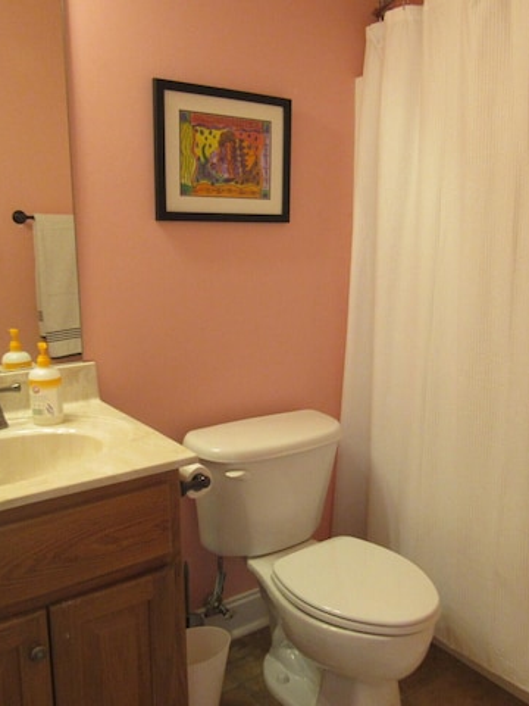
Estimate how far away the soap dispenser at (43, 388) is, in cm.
149.5
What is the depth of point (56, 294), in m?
1.612
